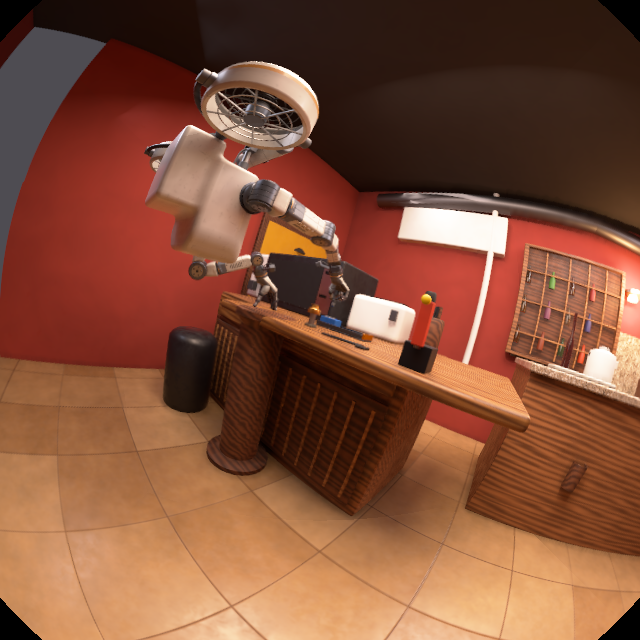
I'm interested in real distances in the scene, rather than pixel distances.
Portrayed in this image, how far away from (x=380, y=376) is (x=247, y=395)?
69.8cm

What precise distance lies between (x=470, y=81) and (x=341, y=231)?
2.599 metres

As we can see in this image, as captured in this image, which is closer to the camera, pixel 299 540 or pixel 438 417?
pixel 299 540

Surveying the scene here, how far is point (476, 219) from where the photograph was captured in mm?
2329

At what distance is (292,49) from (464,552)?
3.256 meters

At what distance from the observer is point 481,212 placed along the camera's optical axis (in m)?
2.381

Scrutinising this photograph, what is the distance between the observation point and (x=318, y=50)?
1078 mm

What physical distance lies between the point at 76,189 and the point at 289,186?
2143mm

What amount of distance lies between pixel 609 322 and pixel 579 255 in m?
0.772

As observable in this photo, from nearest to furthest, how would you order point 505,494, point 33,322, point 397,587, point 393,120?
point 397,587 < point 505,494 < point 33,322 < point 393,120

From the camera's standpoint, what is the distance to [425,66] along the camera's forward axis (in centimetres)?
99.5

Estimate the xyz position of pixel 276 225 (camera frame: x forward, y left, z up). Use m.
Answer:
(2.534, 0.457, 0.993)

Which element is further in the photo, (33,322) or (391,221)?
(391,221)

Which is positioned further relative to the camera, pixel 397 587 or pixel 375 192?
pixel 375 192

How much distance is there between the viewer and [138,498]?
0.692m

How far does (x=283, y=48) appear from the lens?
1.082 meters

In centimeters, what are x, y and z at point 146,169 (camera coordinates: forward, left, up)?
(145.1, 138.0, 119.7)

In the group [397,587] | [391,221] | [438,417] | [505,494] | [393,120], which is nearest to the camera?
[397,587]

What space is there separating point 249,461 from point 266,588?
0.730m

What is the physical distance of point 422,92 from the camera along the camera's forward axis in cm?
126.1

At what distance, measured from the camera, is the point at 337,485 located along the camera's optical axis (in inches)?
41.27

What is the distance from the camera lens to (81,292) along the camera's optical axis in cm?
133.4

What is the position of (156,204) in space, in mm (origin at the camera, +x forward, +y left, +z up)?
(607, 494, 349)
